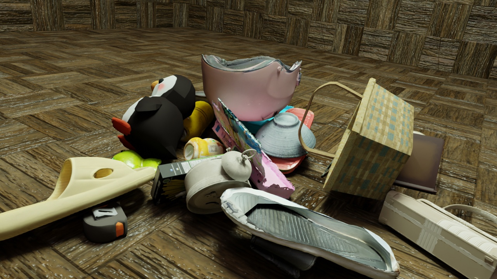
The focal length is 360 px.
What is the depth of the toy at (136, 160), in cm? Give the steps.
Edges: (115, 154), (157, 168)
Actual size ≈ 8.5 cm
Apparent size = √((157 - 115)² + (168 - 154)²) = 44 px
Depth = focal length × actual size / apparent size = 360 × 8.5 / 44 = 69.5 cm
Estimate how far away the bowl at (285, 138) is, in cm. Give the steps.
Edges: (267, 154), (304, 124)
Actual size ≈ 10.5 cm
Apparent size = √((304 - 267)² + (154 - 124)²) = 48 px
Depth = focal length × actual size / apparent size = 360 × 10.5 / 48 = 78.8 cm
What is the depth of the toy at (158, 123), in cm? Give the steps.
Edges: (167, 76), (167, 160)
Actual size ≈ 17.8 cm
Apparent size = 160 - 76 = 84 px
Depth = focal length × actual size / apparent size = 360 × 17.8 / 84 = 76.3 cm
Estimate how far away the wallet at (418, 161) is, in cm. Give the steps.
Edges: (427, 135), (415, 189)
Actual size ≈ 11.6 cm
Apparent size = √((427 - 415)² + (189 - 135)²) = 55 px
Depth = focal length × actual size / apparent size = 360 × 11.6 / 55 = 75.9 cm
